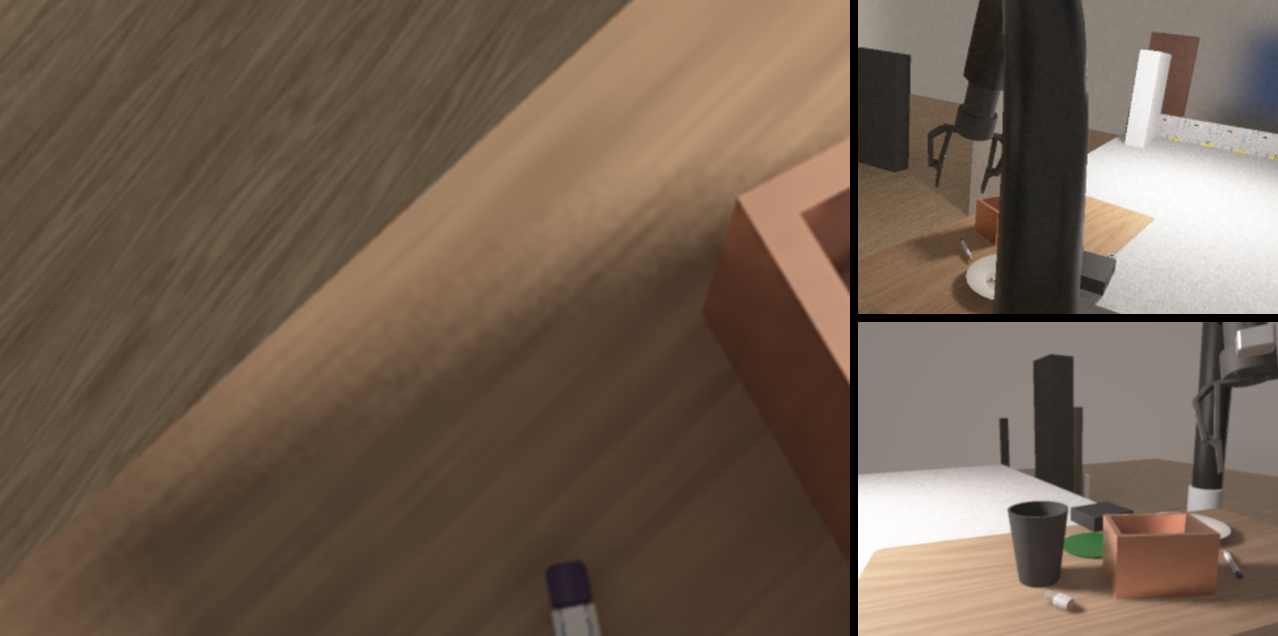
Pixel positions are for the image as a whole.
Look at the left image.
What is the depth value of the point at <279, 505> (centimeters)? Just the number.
27.8
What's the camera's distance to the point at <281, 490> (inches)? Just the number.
11.0
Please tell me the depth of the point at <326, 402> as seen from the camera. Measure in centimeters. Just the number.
28.2
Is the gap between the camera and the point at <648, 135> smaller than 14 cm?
No
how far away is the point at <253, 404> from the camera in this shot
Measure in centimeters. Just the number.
28.4
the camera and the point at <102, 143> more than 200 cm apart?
No
